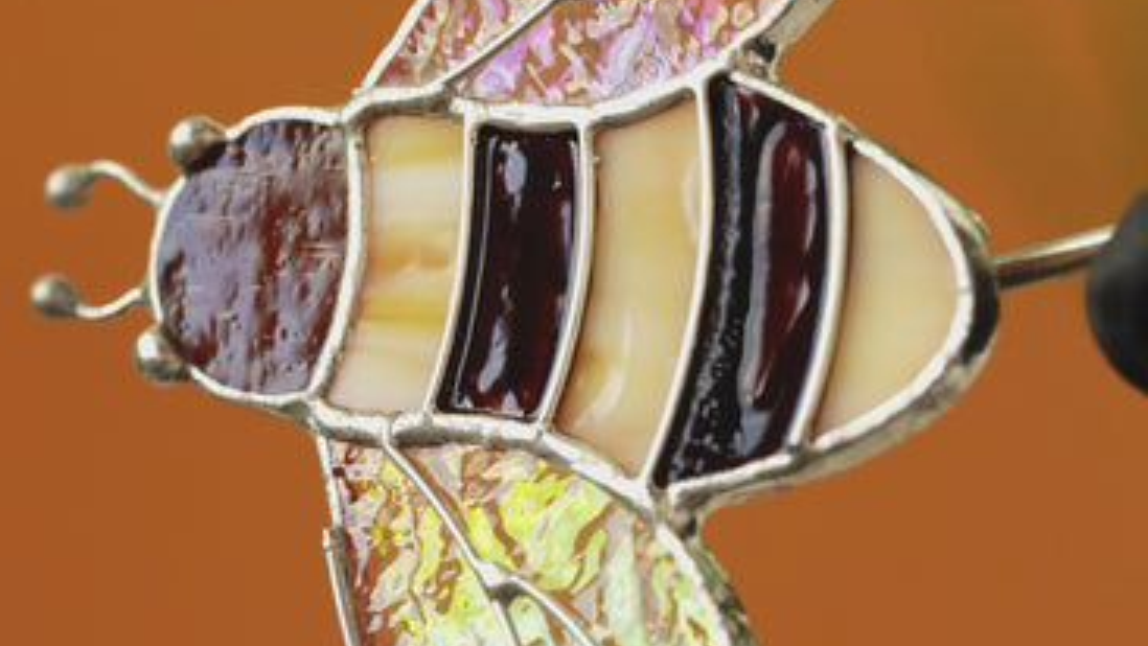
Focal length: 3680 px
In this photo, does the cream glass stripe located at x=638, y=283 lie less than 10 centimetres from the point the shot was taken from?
nope

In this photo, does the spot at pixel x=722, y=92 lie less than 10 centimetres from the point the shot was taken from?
nope

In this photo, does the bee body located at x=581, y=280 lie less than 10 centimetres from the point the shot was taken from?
nope

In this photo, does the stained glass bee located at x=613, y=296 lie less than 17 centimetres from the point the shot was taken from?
nope

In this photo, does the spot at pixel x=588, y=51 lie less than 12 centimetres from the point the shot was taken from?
nope

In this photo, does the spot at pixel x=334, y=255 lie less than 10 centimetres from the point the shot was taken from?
nope

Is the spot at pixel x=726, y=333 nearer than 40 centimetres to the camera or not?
yep

